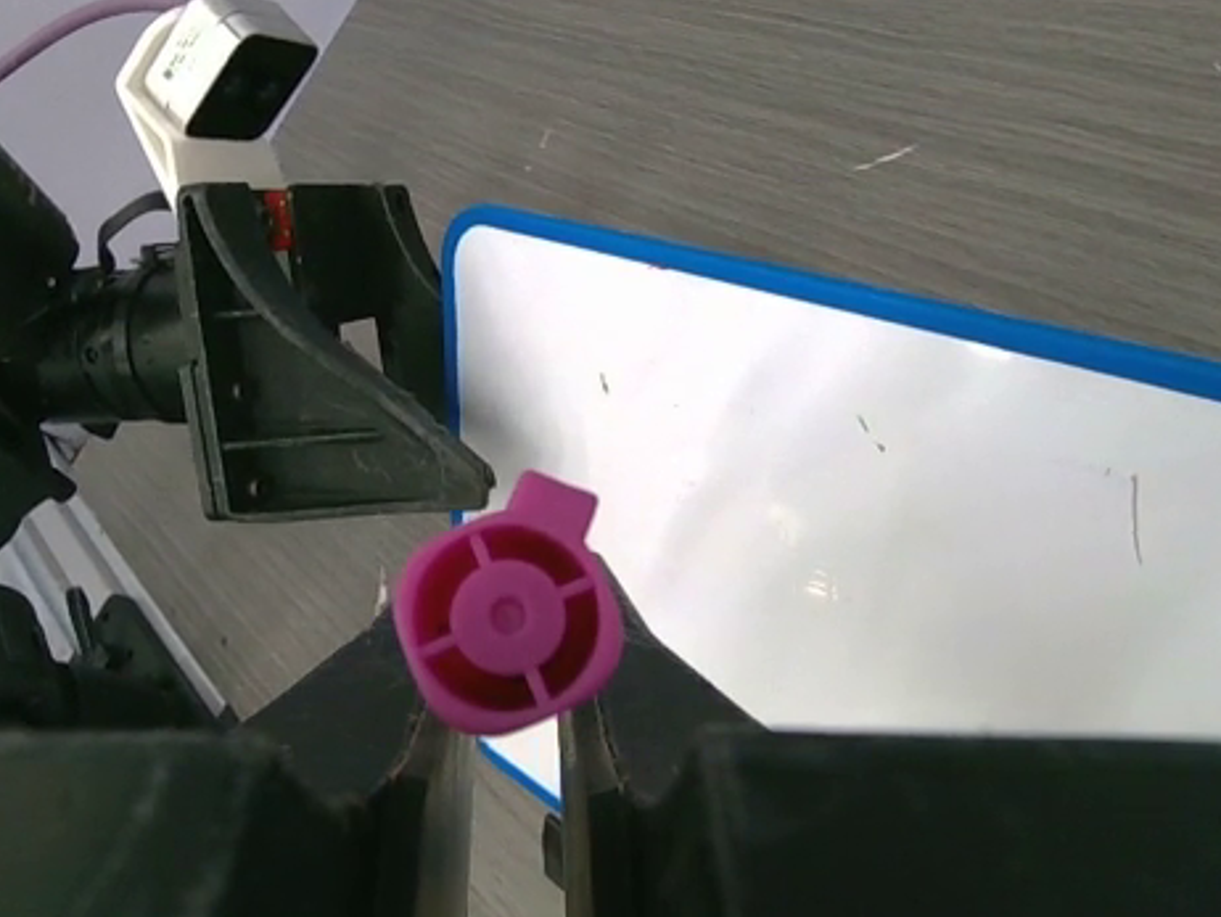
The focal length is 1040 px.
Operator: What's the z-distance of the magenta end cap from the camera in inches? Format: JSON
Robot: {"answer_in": 3.2}
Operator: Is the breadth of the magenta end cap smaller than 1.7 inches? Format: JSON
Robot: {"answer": true}
